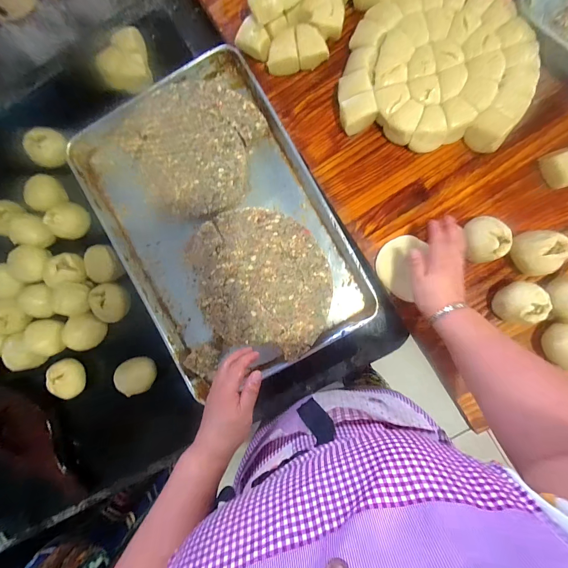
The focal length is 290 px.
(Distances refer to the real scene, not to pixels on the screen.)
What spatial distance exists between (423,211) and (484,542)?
48.4 centimetres

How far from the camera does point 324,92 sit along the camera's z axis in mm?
547

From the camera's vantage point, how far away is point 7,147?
659mm

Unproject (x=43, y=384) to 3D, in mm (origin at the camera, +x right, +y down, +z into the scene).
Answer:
(-498, 207, 592)

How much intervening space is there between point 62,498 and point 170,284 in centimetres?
51.8

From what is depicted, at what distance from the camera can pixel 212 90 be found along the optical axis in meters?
0.55

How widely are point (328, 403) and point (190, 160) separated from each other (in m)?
0.51

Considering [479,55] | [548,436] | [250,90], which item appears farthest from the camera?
[250,90]

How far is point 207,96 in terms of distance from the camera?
21.53 inches

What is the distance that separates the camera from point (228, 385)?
403 mm

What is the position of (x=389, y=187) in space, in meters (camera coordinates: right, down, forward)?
(0.198, -0.181, 0.537)

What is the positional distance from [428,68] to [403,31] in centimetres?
7.7

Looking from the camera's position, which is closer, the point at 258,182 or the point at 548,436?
the point at 548,436

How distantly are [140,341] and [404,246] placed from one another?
0.70 metres

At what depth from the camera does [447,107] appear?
0.49 meters

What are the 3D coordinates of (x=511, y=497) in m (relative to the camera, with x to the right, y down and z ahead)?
(0.148, 0.138, 0.186)

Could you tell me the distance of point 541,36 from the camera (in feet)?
1.56

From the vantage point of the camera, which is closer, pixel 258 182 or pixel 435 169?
pixel 435 169

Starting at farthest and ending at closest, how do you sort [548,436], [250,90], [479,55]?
[250,90] → [479,55] → [548,436]

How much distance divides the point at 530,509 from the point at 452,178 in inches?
20.24

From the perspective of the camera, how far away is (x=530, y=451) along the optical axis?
297 mm

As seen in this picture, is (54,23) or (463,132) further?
(54,23)

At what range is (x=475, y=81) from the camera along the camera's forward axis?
0.49 metres
